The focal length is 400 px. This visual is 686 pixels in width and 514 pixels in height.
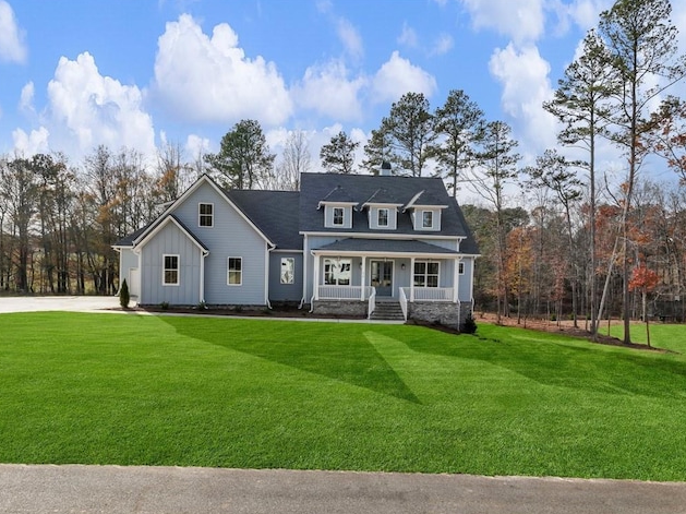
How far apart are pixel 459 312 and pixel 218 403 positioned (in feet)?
50.9

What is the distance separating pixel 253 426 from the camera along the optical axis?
5.23m

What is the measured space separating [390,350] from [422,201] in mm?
13003

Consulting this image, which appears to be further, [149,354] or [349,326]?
[349,326]

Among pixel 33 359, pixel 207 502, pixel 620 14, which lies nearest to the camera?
pixel 207 502

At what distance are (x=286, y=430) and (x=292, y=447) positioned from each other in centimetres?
44

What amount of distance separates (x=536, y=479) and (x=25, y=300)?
26892 mm

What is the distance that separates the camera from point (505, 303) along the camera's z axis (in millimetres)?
30080

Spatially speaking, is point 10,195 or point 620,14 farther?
point 10,195

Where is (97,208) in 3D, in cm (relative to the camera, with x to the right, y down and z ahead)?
(-1972, -387, 3195)

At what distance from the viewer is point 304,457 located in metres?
4.54

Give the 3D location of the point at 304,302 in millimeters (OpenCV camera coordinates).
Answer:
(-1954, 2344, 20431)

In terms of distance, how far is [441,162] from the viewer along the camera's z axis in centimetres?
3148

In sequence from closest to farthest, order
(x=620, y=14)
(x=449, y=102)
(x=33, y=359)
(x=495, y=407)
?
(x=495, y=407), (x=33, y=359), (x=620, y=14), (x=449, y=102)

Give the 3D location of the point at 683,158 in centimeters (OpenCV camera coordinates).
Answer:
(989, -286, 1162)

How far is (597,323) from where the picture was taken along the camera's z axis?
19.2 m

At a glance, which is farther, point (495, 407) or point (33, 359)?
point (33, 359)

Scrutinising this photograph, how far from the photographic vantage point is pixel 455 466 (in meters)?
4.48

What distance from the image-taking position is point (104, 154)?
32983 millimetres

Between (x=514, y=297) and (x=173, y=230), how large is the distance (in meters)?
31.8

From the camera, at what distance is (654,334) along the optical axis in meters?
21.7

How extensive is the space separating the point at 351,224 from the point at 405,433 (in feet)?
54.7

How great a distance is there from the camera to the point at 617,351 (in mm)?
12049
